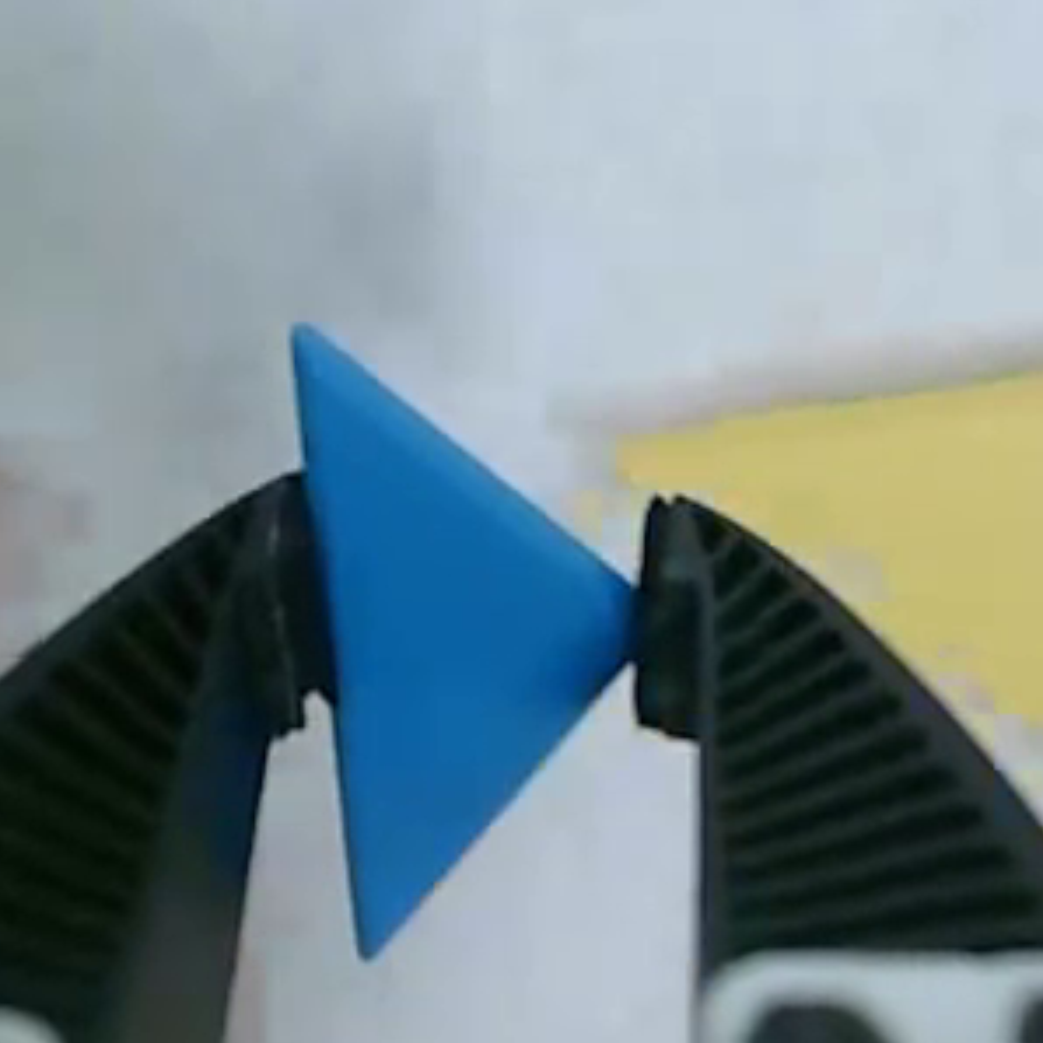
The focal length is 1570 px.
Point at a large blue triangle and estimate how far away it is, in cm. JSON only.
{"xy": [477, 617], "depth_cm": 12.1}
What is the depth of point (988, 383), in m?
0.15
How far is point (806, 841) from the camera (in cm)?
9.0
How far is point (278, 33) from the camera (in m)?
0.14
